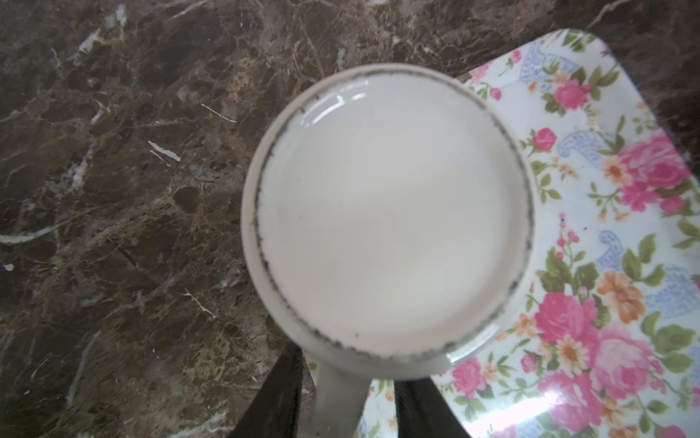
### A scan reads the image's pixels row by row starting from the bottom. Which does it reach first, the handle or the white mug?
[A] the white mug
[B] the handle
B

### In a coordinate system for this image where y increases upward, would the white mug get a lower y value than the handle?
[A] no
[B] yes
A

